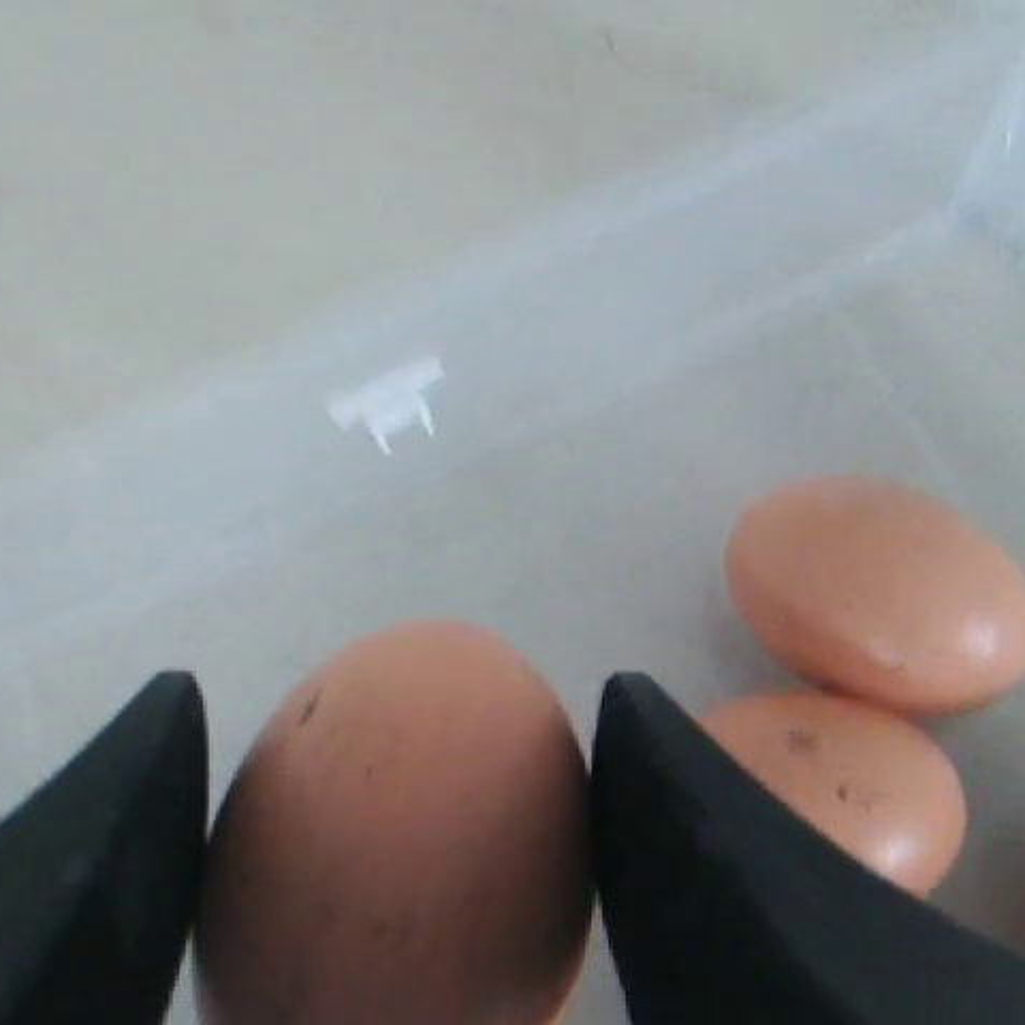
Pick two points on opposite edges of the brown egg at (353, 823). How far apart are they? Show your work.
True size ≈ 3.8 cm
Opposite edges: (216, 823), (588, 823)
Size in the image = 588 - 216 = 372 px
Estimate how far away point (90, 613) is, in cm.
28.1
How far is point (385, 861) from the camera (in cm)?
9.3
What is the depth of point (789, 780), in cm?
19.4
